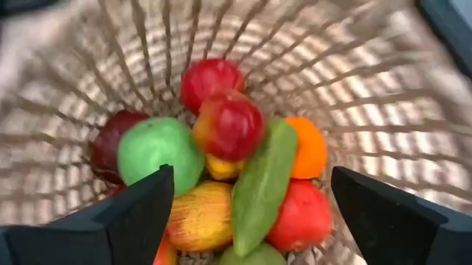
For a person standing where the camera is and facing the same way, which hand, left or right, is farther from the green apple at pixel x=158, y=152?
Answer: right
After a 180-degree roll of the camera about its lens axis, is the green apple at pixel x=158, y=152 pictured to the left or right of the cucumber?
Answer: right
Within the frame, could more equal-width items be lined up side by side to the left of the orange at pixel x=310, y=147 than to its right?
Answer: yes
